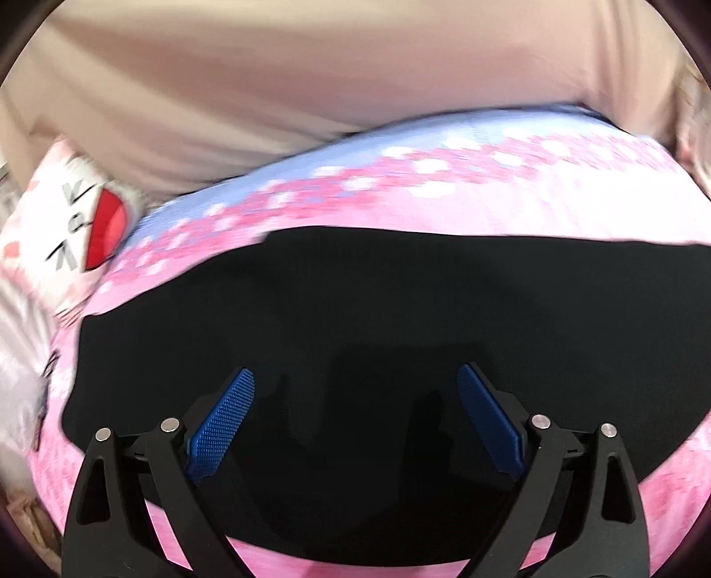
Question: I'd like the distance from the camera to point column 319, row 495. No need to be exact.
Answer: Close to 11 centimeters.

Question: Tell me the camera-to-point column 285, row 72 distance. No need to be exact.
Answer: 26 centimeters.

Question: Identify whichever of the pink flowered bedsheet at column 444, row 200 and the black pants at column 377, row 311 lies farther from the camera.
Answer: The pink flowered bedsheet is more distant.

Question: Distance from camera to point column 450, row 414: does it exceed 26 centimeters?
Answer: Nope.

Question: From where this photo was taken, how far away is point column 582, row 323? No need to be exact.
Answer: The depth is 13 centimeters.

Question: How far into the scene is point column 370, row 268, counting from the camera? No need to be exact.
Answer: Looks like 19 centimeters.

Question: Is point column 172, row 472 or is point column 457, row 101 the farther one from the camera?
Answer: The more distant is point column 457, row 101.

